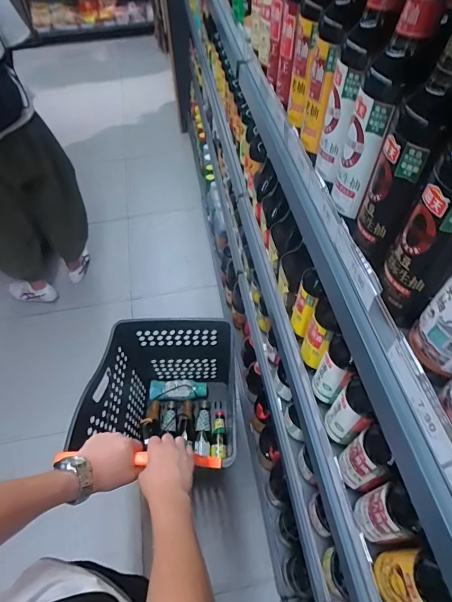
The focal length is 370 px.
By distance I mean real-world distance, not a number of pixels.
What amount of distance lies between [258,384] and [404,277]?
1001mm

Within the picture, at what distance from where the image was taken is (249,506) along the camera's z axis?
1289 millimetres

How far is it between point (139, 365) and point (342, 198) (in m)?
1.097

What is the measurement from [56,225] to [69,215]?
0.108 meters

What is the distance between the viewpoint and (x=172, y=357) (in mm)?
1331

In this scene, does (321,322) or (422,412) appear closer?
(422,412)

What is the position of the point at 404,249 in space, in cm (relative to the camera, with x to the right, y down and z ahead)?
(15.0, -4.3, 30.8)

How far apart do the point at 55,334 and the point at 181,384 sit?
0.796 metres

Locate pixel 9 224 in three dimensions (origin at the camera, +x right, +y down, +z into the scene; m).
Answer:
(-0.940, -0.333, 1.598)

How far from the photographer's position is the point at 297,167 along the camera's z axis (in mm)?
505

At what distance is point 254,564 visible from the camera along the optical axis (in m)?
1.224

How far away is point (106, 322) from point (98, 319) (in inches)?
1.86

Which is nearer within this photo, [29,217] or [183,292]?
[29,217]

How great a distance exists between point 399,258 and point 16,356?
6.162 ft

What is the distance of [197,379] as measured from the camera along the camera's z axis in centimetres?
144.0

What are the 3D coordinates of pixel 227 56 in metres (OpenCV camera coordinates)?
(0.004, -0.719, 1.082)

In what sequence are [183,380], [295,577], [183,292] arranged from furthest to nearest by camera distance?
1. [183,292]
2. [183,380]
3. [295,577]

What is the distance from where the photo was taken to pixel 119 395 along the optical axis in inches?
45.53

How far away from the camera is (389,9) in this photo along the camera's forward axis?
1.062 ft

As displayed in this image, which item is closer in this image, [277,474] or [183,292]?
[277,474]

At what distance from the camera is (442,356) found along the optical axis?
0.297 m

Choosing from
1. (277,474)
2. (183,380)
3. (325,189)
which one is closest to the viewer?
(325,189)

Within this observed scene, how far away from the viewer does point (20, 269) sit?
1.874 metres
